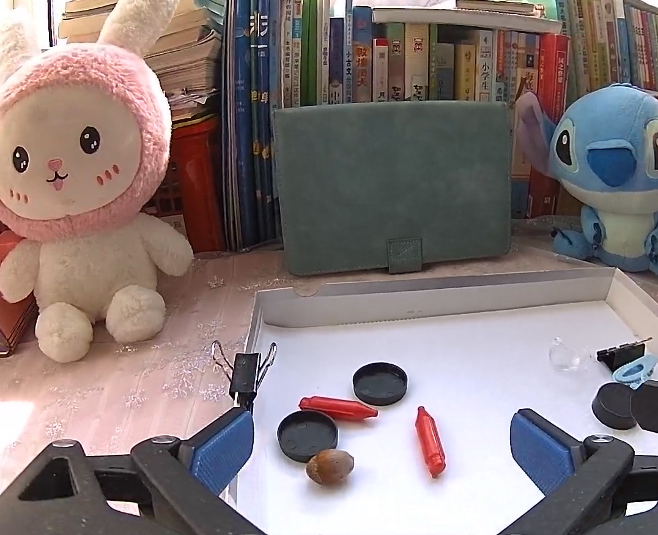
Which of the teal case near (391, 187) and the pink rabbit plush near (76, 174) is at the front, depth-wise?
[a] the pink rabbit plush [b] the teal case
[a] the pink rabbit plush

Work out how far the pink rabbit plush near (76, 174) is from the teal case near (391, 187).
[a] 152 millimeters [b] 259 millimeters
[b] 259 millimeters

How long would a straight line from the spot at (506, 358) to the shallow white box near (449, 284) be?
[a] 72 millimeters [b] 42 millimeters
[a] 72 millimeters

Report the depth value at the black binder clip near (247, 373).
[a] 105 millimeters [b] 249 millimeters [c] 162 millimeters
[b] 249 millimeters

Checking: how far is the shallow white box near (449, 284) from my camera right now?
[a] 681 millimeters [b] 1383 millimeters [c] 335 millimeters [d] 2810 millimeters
[c] 335 millimeters

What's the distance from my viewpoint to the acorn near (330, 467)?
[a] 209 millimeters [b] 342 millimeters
[a] 209 millimeters

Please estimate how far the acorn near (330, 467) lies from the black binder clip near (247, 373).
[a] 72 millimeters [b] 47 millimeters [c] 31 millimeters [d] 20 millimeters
[a] 72 millimeters

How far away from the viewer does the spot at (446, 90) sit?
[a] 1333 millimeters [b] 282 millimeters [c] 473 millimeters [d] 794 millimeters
[c] 473 millimeters

